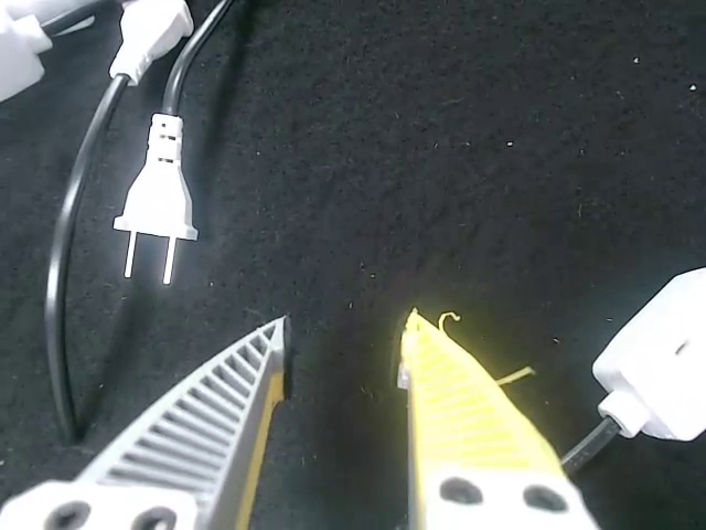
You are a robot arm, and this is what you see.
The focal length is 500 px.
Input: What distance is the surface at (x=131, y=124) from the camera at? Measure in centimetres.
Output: 17.8 cm
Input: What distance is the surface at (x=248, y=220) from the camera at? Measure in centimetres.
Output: 16.9 cm
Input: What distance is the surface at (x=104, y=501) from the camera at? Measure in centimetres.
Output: 6.8 cm
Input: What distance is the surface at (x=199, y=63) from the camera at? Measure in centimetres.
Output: 18.7 cm
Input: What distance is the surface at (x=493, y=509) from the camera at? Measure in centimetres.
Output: 7.0 cm
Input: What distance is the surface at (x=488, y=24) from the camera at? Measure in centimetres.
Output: 19.4 cm
